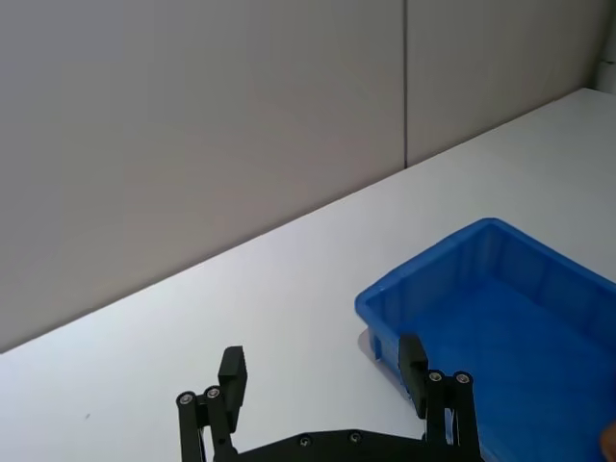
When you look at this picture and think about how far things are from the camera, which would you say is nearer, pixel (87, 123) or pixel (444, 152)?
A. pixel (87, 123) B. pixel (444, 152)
A. pixel (87, 123)
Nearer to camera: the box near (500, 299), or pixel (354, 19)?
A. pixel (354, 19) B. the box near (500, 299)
B. the box near (500, 299)
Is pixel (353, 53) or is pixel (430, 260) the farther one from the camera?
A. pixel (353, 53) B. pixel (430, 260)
A. pixel (353, 53)
